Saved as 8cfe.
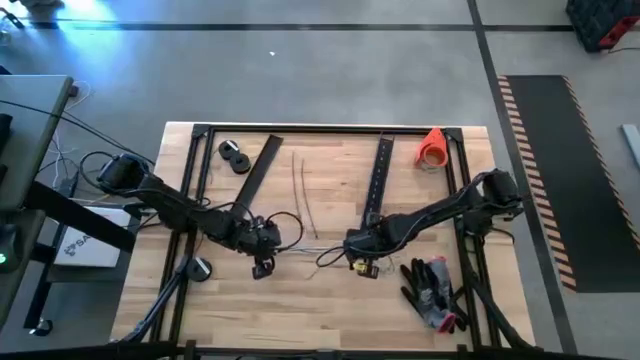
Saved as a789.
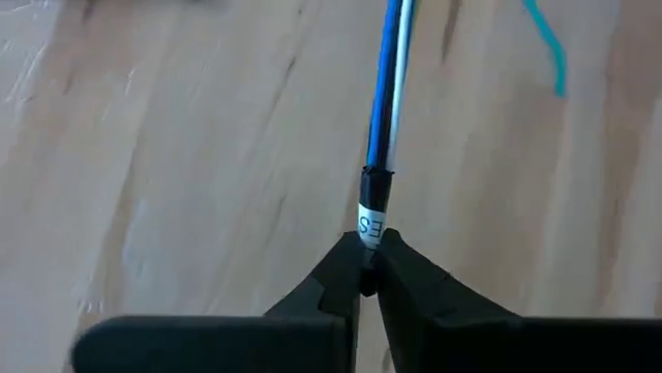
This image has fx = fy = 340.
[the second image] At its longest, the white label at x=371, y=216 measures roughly 1.1 cm.
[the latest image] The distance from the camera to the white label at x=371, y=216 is 9.6 cm.
